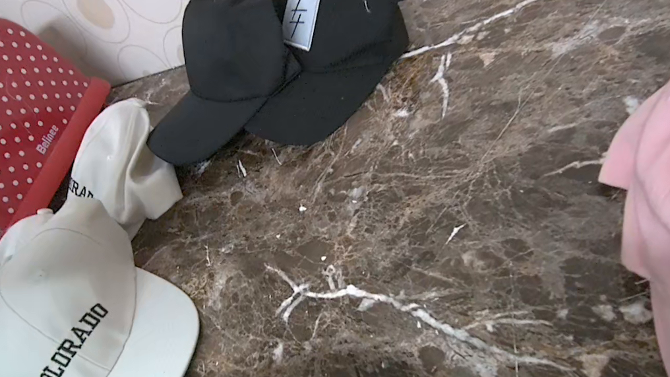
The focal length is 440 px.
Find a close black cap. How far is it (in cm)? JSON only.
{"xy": [239, 62], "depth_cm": 43.0}
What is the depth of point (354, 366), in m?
0.299
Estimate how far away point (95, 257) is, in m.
0.384
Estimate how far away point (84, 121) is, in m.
0.655
